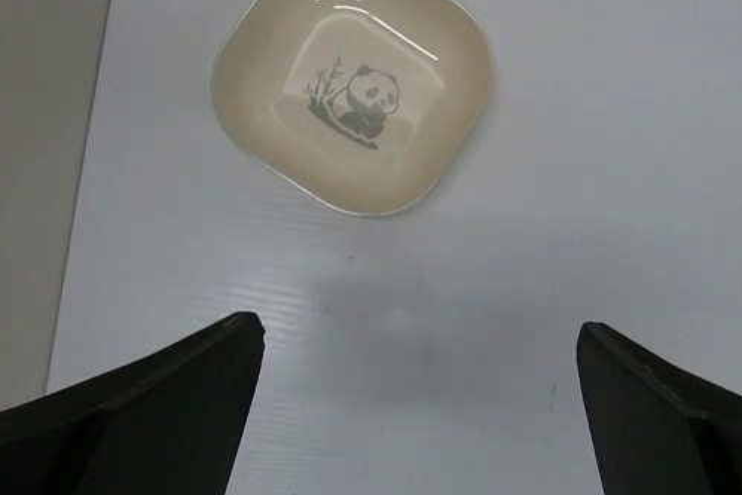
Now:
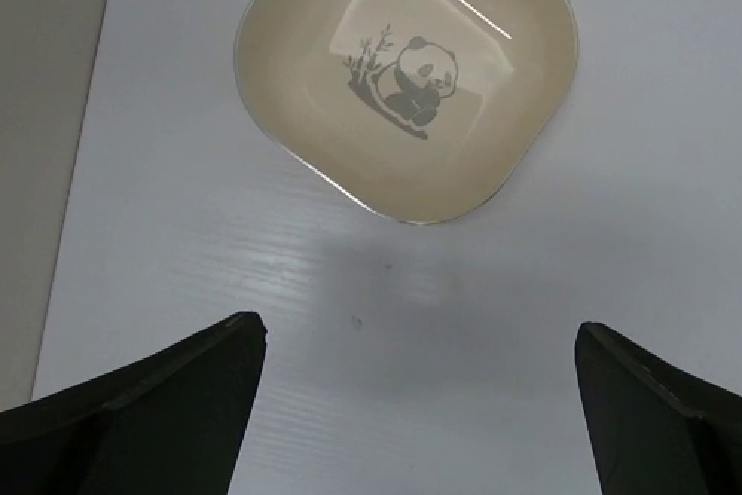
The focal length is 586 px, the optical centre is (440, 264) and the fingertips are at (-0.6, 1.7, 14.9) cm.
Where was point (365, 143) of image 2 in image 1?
[324, 155]
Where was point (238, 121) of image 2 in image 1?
[217, 142]
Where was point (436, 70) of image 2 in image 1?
[381, 92]
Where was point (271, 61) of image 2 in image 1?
[242, 91]
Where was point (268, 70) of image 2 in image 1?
[239, 99]
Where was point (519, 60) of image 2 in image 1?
[449, 78]
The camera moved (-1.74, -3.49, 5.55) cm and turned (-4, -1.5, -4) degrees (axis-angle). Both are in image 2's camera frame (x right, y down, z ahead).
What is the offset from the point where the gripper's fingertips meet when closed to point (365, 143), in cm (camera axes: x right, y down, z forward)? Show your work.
Match in image 1: (324, 155)
Lens distortion: small
Corrected for the turn = (324, 155) rotated by (4, 1.5, 4) degrees = (348, 105)
Shift in y = 105 - 143 = -38 px
Pixels from centre = 105 - 264 = -159 px
Depth = (focal length * move down - pixels from centre * move ahead) / shift = (586 * (-3.49) - (-159) * 5.55) / (-38) = (-2045.14 - (-882.45)) / (-38) = -1162.69 / (-38) = 30.6 cm
Right of the camera = (x - centre x) * depth / focal length = (365 - 440) * 30.6 / 586 = -3.9 cm
Down from the camera = (y - centre y) * depth / focal length = (143 - 264) * 30.6 / 586 = -6.3 cm
From the fingertips = (right, down, depth) - fingertips = (-3.9, -6.3, 30.6) - (-0.6, 1.7, 14.9) = (-3.3, -8.0, 15.7) cm
Between the fingers? no
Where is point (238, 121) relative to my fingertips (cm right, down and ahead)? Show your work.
Match in image 1: (217, 142)
Lens distortion: small
Corrected for the turn = (217, 142) rotated by (4, 1.5, 4) degrees = (241, 85)
Shift in y = 85 - 121 = -36 px
Pixels from centre = 85 - 264 = -179 px
Depth = (focal length * move down - pixels from centre * move ahead) / shift = (586 * (-3.49) - (-179) * 5.55) / (-36) = (-2045.14 - (-993.45)) / (-36) = -1051.69 / (-36) = 29.2 cm
Right of the camera = (x - centre x) * depth / focal length = (238 - 440) * 29.2 / 586 = -10.1 cm
Down from the camera = (y - centre y) * depth / focal length = (121 - 264) * 29.2 / 586 = -7.1 cm
From the fingertips = (right, down, depth) - fingertips = (-10.1, -7.1, 29.2) - (-0.6, 1.7, 14.9) = (-9.5, -8.8, 14.3) cm
Between the fingers? no
